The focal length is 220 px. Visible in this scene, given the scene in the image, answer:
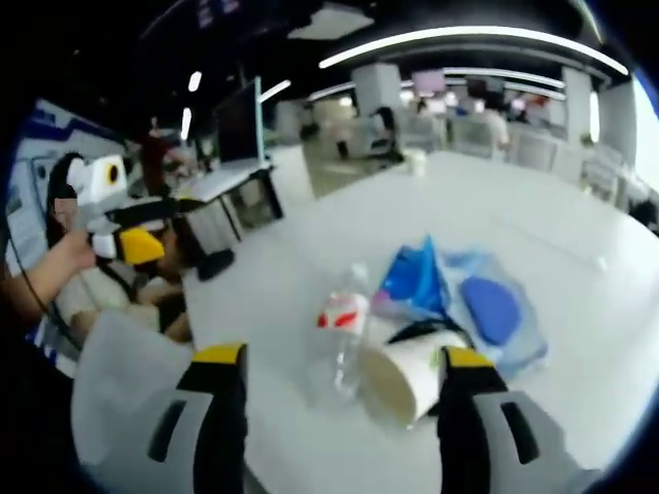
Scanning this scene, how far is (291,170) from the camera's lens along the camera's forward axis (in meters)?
1.853

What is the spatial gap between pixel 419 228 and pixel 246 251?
1.227 feet

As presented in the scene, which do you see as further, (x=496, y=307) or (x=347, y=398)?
(x=496, y=307)

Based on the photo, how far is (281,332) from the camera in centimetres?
27.2

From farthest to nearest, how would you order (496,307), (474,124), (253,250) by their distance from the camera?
(474,124), (253,250), (496,307)

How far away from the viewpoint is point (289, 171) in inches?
72.34

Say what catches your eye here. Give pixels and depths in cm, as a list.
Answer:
- plastic bottle [345, 329]: 20.1 cm

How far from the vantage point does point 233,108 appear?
498 mm

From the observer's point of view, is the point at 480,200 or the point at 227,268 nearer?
the point at 227,268

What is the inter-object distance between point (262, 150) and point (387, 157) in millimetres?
2703

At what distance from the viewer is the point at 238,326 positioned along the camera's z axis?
0.950 ft

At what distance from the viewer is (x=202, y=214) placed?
1.337 m

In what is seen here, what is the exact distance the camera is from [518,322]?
0.187 m

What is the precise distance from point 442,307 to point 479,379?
0.190 m

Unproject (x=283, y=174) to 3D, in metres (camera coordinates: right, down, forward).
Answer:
(-0.488, -0.676, 1.809)

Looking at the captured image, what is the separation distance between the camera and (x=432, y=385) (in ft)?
0.437

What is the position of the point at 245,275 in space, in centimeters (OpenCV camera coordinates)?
(-18.0, 4.7, 39.3)

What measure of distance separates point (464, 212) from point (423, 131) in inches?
99.82
